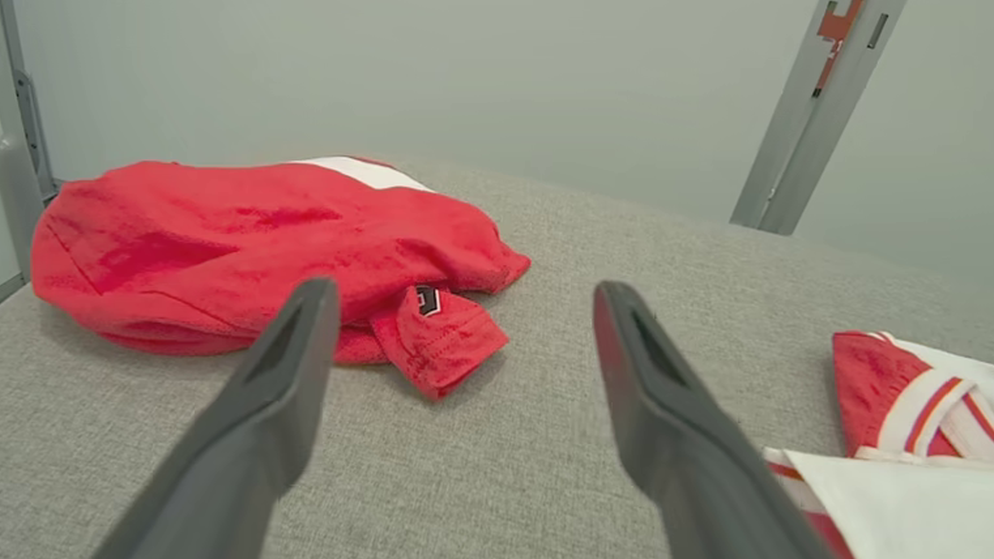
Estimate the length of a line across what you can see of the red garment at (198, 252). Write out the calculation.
Real span ≈ 19.4 cm
Edges: (38, 226), (453, 294)
Apparent span = sqrt((453 - 38)^2 + (294 - 226)^2) = 421 px
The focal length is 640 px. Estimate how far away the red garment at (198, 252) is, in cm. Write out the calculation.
Distance = focal length * real span / apparent span = 640 * 19.4 / 421 = 29.5 cm
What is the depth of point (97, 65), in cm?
83.4
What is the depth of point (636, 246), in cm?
40.0
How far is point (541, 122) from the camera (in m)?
0.747
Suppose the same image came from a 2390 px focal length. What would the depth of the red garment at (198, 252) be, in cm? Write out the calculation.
Distance = focal length * real span / apparent span = 2390 * 19.4 / 421 = 110.1 cm
